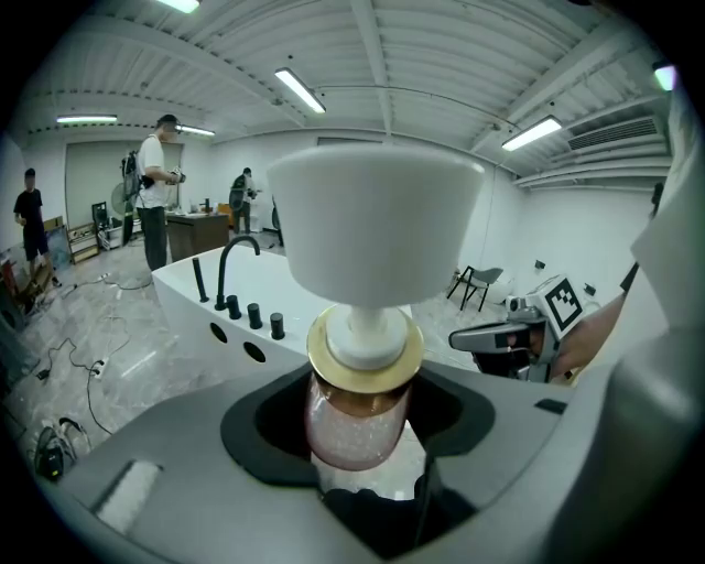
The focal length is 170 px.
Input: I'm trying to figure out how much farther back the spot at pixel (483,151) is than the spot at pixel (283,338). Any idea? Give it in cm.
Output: About 183.4 cm
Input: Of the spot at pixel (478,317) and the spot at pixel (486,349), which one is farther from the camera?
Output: The spot at pixel (478,317)
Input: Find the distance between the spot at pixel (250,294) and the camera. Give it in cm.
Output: About 70.8 cm
